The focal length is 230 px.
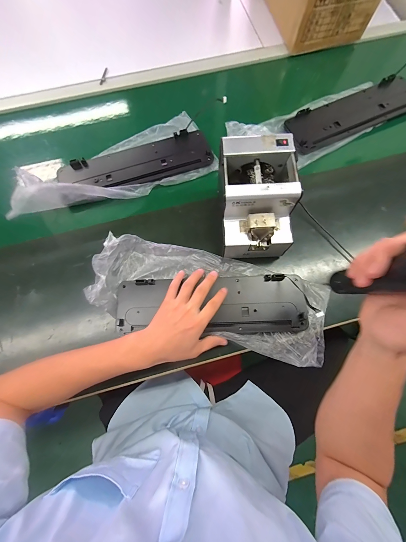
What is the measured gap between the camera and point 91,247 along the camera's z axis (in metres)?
0.500

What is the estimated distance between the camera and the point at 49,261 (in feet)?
1.633

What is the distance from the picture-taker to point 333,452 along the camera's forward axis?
352 millimetres

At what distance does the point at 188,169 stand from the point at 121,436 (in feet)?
1.935

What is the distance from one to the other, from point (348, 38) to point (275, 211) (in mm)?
650

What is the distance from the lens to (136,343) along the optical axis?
385 millimetres

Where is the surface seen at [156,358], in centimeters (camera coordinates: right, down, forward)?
(-7.8, 14.5, 38.3)

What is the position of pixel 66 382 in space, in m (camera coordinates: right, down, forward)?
(-0.212, 0.172, 0.357)

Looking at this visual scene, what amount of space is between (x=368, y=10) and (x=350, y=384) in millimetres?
901

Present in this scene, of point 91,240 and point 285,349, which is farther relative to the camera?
point 91,240

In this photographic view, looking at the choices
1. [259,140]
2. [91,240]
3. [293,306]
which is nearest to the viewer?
[259,140]

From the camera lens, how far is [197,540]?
221 millimetres

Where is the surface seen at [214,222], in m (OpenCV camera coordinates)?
(0.024, -0.101, 0.481)

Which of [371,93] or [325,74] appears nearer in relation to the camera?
[371,93]

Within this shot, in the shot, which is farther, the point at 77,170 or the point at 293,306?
the point at 77,170

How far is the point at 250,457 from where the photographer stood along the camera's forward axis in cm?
42.8

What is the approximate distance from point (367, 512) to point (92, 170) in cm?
73.4

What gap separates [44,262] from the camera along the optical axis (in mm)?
499

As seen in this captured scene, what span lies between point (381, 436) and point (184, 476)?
260 millimetres

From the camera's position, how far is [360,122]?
0.571 m

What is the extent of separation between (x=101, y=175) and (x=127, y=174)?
61 millimetres

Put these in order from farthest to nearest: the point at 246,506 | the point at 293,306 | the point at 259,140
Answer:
the point at 293,306 → the point at 259,140 → the point at 246,506

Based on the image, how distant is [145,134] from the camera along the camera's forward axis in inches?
22.51
